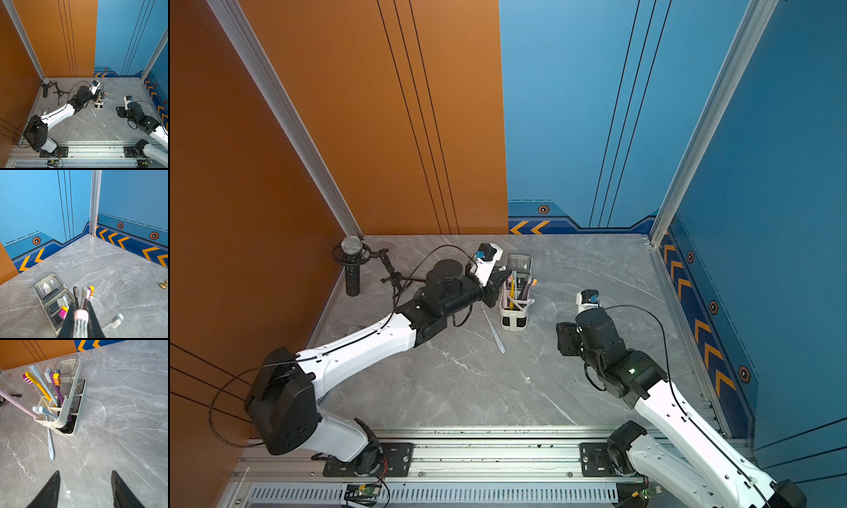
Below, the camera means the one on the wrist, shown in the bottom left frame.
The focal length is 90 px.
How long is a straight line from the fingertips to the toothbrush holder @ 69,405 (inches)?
About 7.6 in straight-line.

